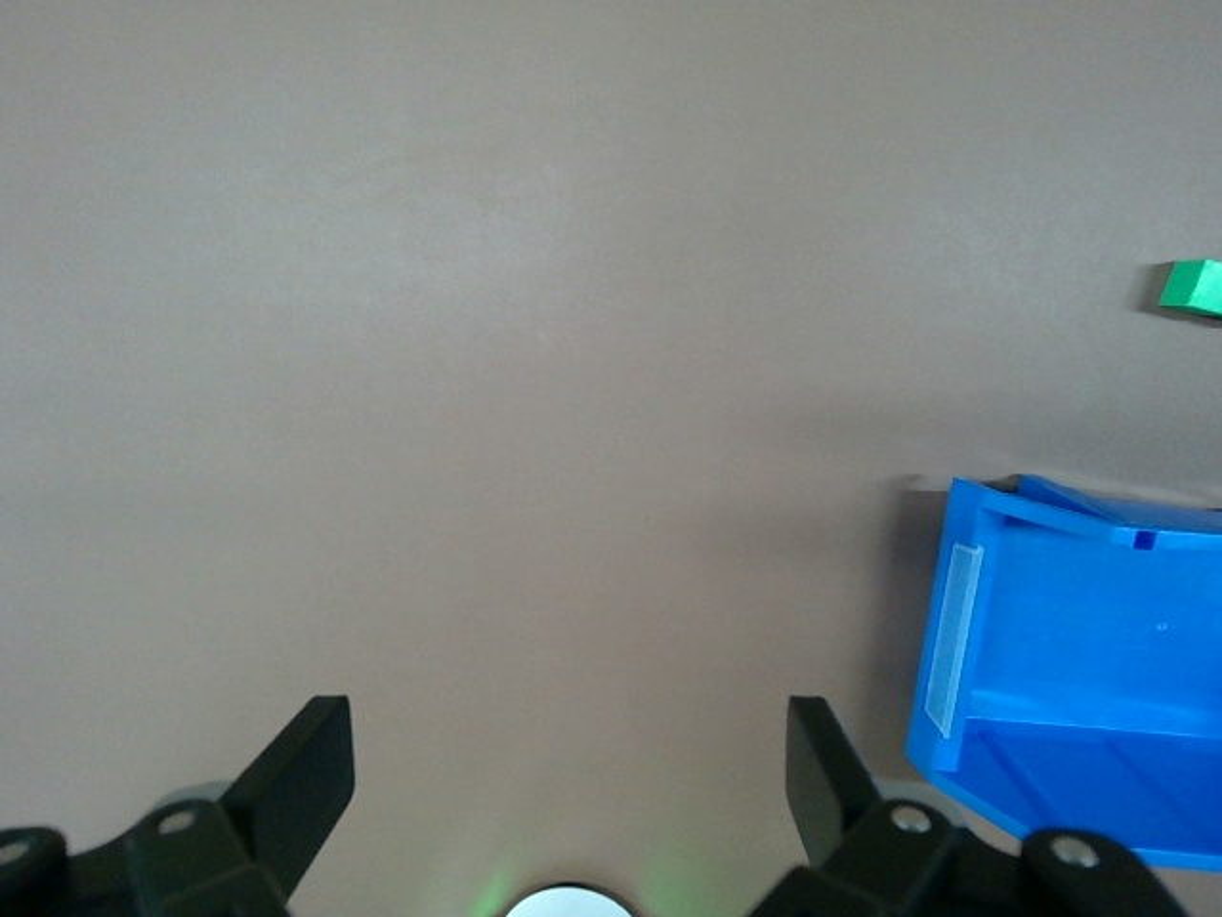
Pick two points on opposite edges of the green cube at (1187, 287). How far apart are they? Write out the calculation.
Physical size ≈ 4.0 cm
Edges: (1187, 260), (1187, 312)
Apparent size = 312 − 260 = 52 px
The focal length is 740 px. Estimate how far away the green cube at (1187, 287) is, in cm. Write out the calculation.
Depth = focal length × physical size ÷ apparent size = 740 × 4.0 ÷ 52 = 56.9 cm
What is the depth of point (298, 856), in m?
0.13
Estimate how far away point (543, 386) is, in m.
0.61
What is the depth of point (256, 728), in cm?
69.3
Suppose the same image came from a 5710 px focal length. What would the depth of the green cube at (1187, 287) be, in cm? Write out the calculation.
Depth = focal length × physical size ÷ apparent size = 5710 × 4.0 ÷ 52 = 439.2 cm
